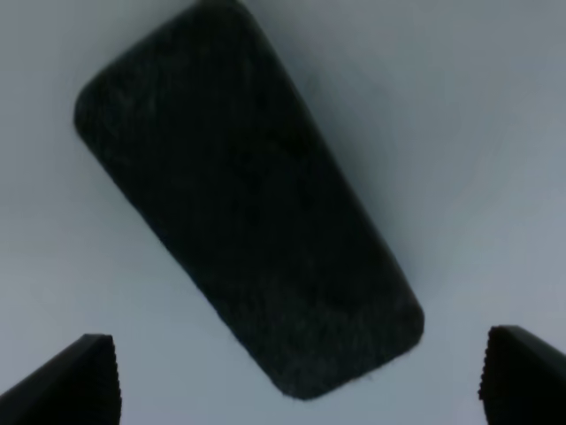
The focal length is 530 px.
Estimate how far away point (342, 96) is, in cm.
15.1
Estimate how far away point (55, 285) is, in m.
0.17
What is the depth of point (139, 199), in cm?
13.6
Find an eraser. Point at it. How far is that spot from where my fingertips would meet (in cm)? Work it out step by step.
Where the fingertips would meet: pixel (302, 346), depth ≈ 12.4 cm
Eraser: pixel (248, 196), depth ≈ 13.8 cm
Ahead = object depth - fingertip depth = 13.8 - 12.4 = 1.4 cm
Right of the fingertips ≈ -1.3 cm
Down from the fingertips ≈ -3.5 cm
Total distance = √(ahead² + right² + down²) = √(1.4² + (-1.3)² + (-3.5)²) = 4.0 cm
